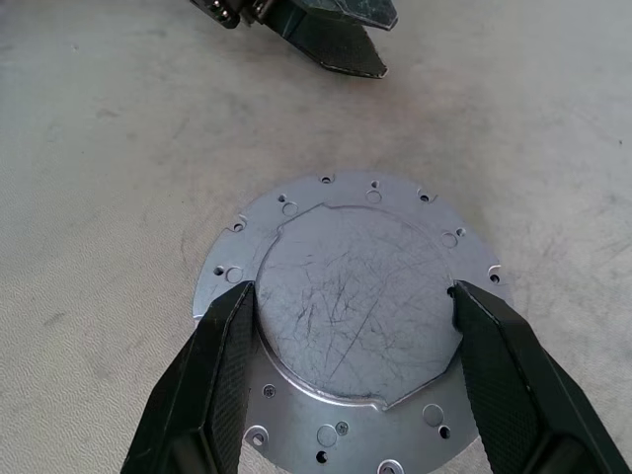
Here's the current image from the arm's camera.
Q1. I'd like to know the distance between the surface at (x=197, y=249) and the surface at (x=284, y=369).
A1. Around 8.4 cm

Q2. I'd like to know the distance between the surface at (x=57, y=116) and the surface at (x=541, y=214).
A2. Around 23.9 cm

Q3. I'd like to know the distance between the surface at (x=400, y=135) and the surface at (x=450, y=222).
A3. Around 7.9 cm

